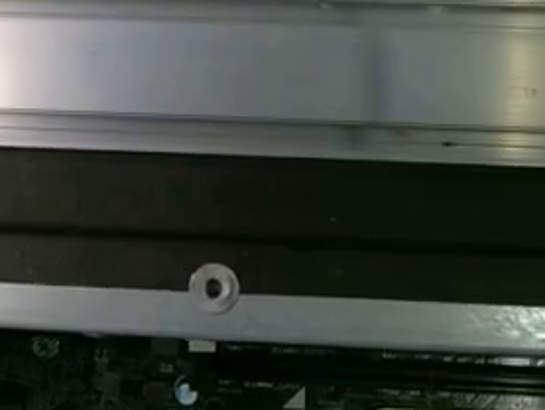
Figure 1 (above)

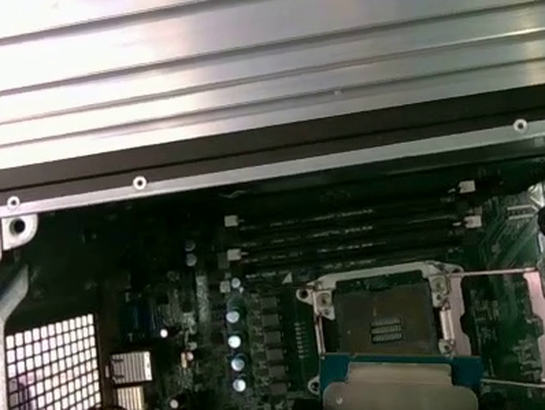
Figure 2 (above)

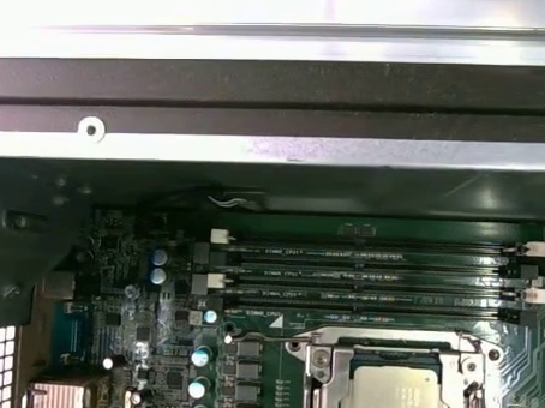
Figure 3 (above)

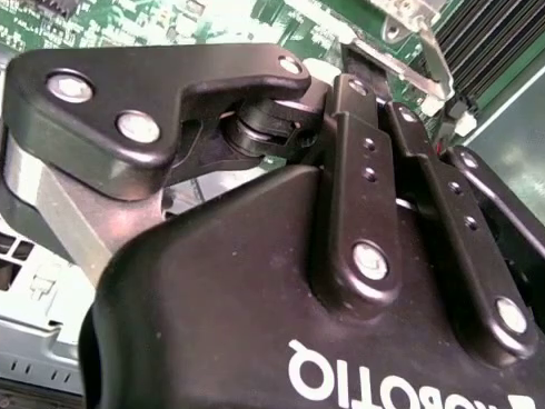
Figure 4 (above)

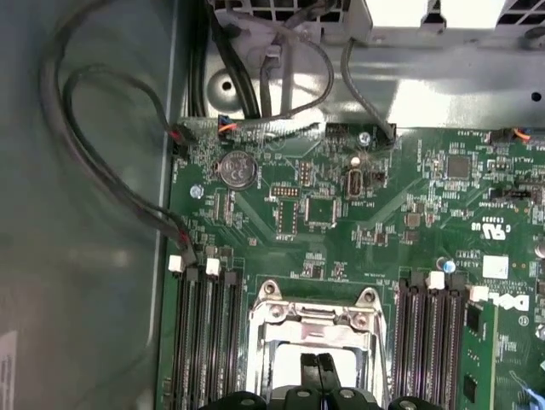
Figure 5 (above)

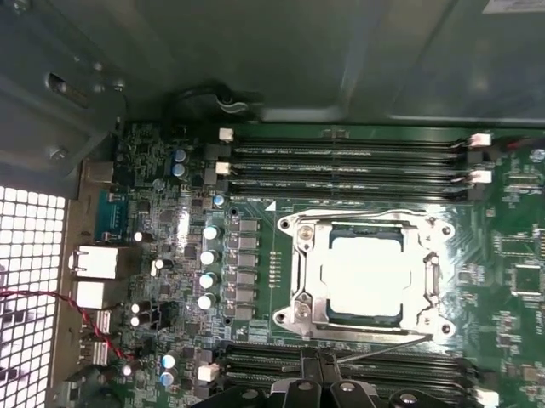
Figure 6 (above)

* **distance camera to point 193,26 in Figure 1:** 261 mm
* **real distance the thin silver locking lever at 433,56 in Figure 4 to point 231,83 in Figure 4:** 119 mm
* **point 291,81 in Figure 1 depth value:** 266 mm
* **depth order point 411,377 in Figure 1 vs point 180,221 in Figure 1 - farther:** point 411,377 in Figure 1
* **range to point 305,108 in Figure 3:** 87 mm
